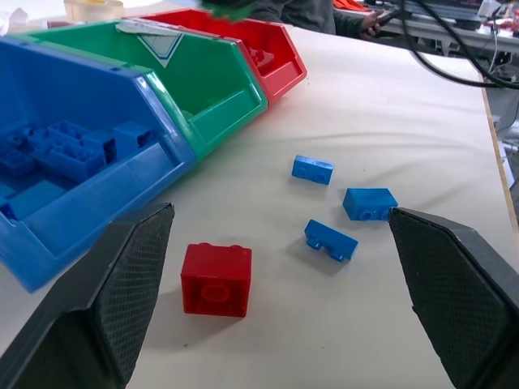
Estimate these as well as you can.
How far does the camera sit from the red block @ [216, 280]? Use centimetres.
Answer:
14.2 cm
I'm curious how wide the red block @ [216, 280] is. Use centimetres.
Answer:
3.1 cm
